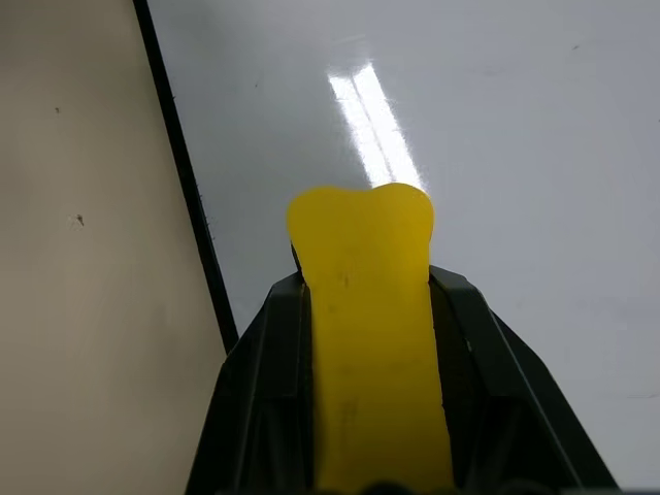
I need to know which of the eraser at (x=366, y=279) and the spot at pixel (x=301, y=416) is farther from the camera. eraser at (x=366, y=279)
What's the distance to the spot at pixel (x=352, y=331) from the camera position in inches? 3.2
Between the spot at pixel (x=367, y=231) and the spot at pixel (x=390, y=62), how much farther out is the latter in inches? 1.5
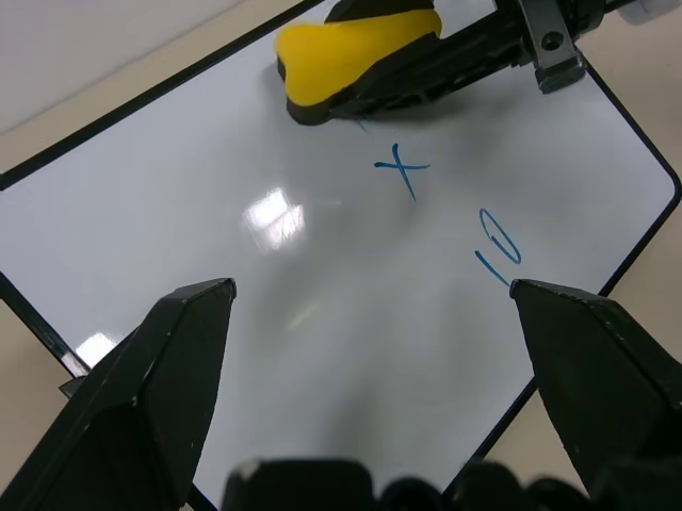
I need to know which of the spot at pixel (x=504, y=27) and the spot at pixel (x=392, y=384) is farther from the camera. spot at pixel (x=392, y=384)
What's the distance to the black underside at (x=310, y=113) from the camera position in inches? 6.9
